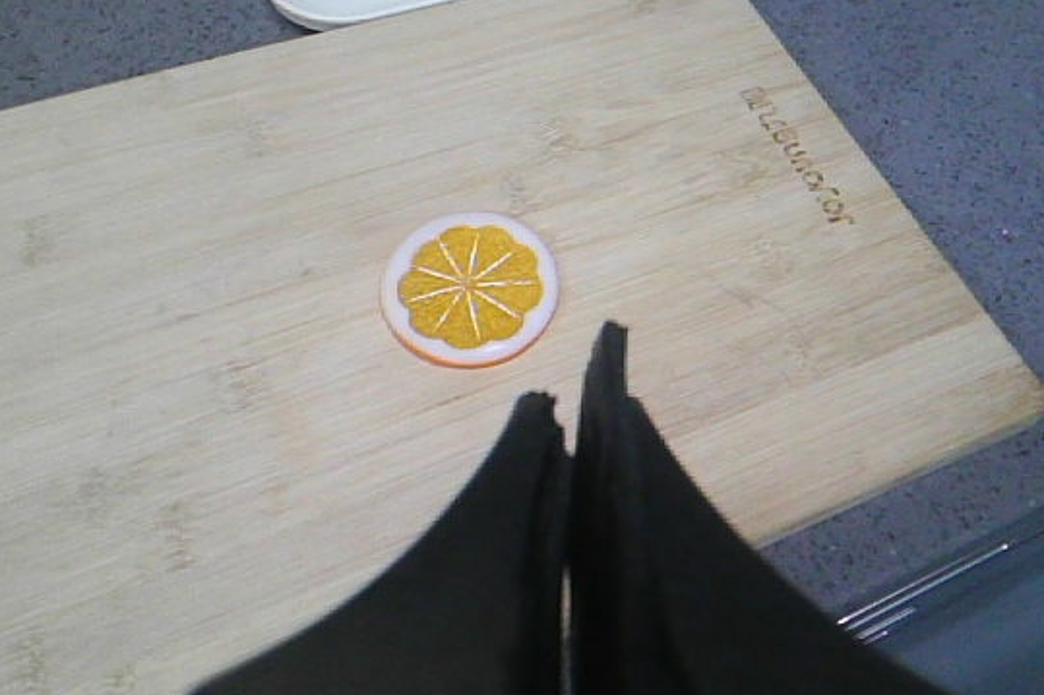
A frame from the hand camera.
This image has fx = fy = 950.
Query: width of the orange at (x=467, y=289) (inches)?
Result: 2.2 inches
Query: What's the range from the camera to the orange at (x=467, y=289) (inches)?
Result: 12.1 inches
